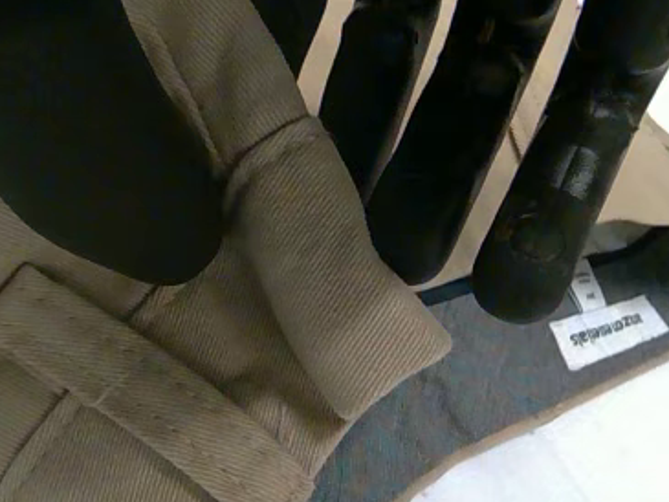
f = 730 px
the white label at 613,332 depth from viewpoint: 26.2 cm.
excess range of the surface at 618,295 relative to the waistband at 158,398: 16.7 cm.
distance from the waistband at 158,398 to the white label at 613,332: 19.9 cm.
depth at the surface at 468,440: 19.6 cm.
more remote of the surface at 59,229 and the surface at 532,277: The surface at 532,277.
